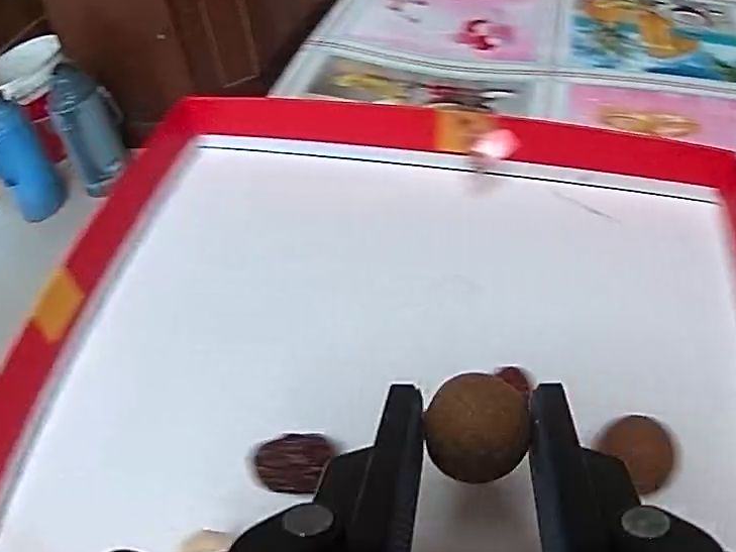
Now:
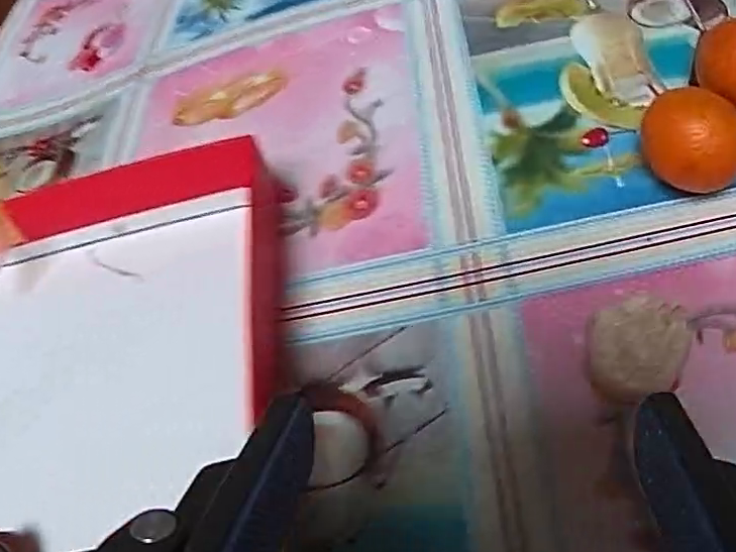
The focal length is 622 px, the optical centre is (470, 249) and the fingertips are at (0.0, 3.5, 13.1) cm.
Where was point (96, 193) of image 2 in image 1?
[591, 146]
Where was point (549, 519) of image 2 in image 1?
out of view
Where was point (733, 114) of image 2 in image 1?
out of view
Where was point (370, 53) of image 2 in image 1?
out of view
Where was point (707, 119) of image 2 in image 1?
out of view
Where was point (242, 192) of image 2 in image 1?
[715, 191]
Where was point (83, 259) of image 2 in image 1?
[544, 190]
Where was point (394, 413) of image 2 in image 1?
out of view
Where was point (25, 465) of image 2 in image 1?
[495, 327]
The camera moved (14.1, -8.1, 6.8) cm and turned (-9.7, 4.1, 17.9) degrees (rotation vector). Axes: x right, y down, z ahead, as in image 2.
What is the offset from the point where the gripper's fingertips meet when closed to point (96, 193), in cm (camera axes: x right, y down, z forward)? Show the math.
Match in image 1: (591, 146)
Lens distortion: too large to triangulate
Depth by eye ≈ 18.7 cm
Right of the camera ≈ -13.0 cm
Down from the camera ≈ -2.0 cm
Offset = (right, down, depth) - fingertips = (-13.0, -2.0, 18.7) - (0.0, 3.5, 13.1) = (-13.0, -5.5, 5.6) cm
Would the fingertips close on that exact spot? no
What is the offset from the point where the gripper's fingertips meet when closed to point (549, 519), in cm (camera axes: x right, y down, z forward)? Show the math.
Match in image 1: out of view, so can't triangulate
Depth by eye ≈ 13.6 cm
Right of the camera ≈ 1.9 cm
Down from the camera ≈ 6.4 cm
Offset = (right, down, depth) - fingertips = (1.9, 6.4, 13.6) - (0.0, 3.5, 13.1) = (1.9, 2.9, 0.5) cm
Would the fingertips close on that exact spot? no
